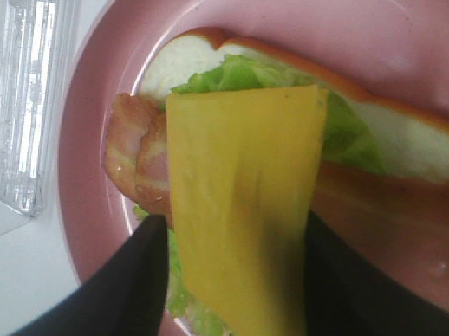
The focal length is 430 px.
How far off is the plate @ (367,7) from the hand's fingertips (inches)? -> 3.7 in
